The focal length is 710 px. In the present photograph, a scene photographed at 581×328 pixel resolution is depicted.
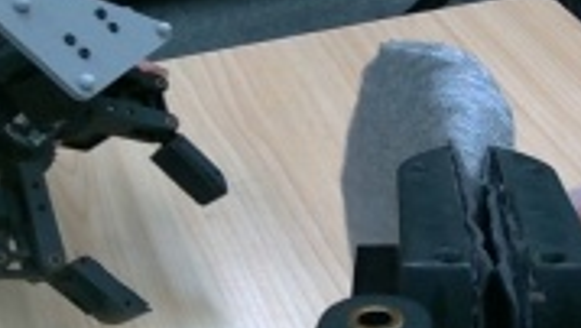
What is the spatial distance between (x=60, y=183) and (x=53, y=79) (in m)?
0.214

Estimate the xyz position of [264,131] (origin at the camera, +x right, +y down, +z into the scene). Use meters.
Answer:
(-0.016, -0.024, 0.522)

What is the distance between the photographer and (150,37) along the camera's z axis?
31.3 centimetres

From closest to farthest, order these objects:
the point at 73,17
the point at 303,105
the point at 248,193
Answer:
the point at 73,17, the point at 248,193, the point at 303,105

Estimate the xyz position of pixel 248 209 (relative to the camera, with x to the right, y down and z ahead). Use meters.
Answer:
(-0.025, 0.030, 0.469)

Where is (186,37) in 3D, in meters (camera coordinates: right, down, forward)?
(-0.219, -0.278, 1.605)

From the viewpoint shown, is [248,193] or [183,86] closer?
[248,193]

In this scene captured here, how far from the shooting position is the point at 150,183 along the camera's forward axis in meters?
0.483

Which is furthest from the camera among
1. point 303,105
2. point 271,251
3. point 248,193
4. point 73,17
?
point 303,105

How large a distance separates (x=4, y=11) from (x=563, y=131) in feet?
1.358

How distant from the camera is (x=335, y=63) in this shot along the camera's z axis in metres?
0.582

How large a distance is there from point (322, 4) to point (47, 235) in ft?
4.813

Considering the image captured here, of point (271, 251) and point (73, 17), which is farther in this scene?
point (271, 251)

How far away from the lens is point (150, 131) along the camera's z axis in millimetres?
374

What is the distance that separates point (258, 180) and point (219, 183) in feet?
0.304

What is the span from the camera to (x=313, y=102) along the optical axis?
548mm

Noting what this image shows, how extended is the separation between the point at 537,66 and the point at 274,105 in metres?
0.237

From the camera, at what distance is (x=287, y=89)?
0.557 metres

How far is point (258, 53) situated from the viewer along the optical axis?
1.924 feet

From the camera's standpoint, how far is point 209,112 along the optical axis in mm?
536

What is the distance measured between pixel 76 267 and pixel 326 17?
1426 mm

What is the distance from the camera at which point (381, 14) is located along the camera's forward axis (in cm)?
170.0
